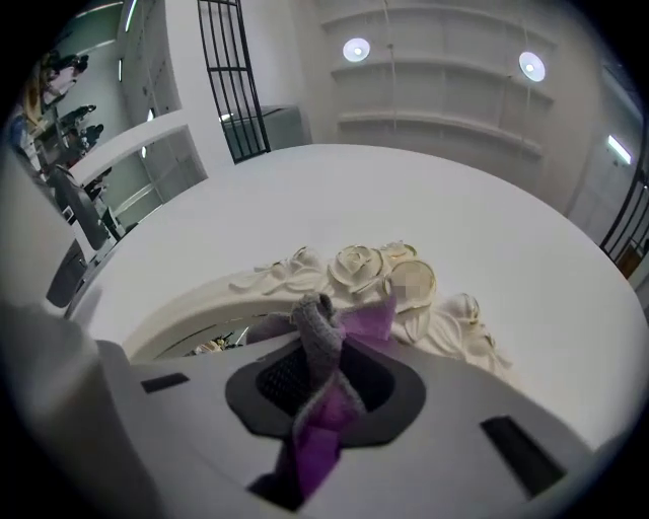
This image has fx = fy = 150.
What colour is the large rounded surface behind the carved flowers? White
distance from pixel (431, 325) to pixel (373, 270), in inches? ~2.7 in.
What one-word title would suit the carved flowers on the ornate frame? Roses
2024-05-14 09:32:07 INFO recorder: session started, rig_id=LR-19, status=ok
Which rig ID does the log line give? The log line gives the rig ID as LR-19.
Pixel (237, 150) from pixel (348, 256), distance, in inches? ~113.4 in.
What's the straight distance from pixel (277, 304) over to the cloth at (323, 344), in inches? ~3.7 in.
Depth-wise, which is further back, the cloth at (323, 344) or pixel (277, 304)? Pixel (277, 304).
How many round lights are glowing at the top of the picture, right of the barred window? There are two round lights.
